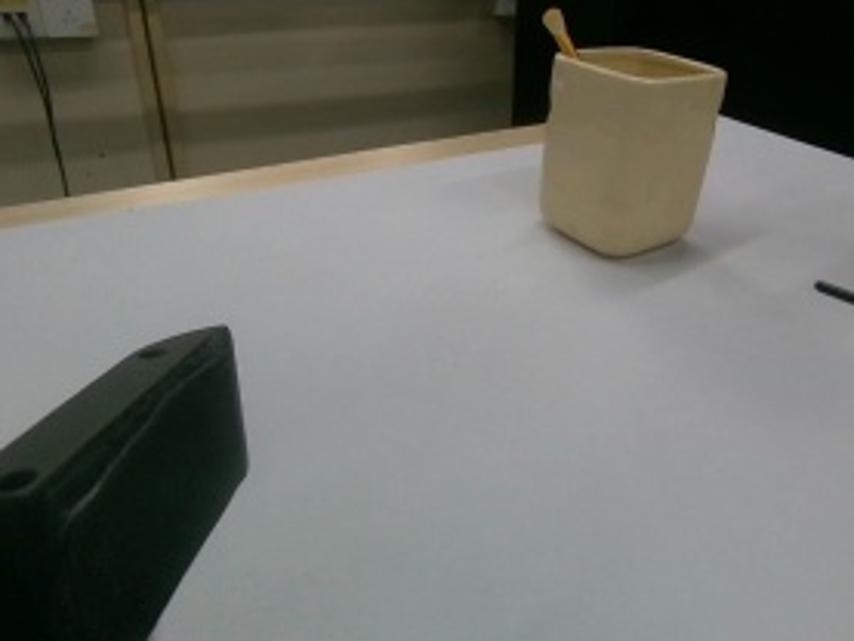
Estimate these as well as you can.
Operator: Let's figure out how wide the cup at (636, 97) is. Use millimeters. A rough figure will do. Return JSON.
Robot: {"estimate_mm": 97}
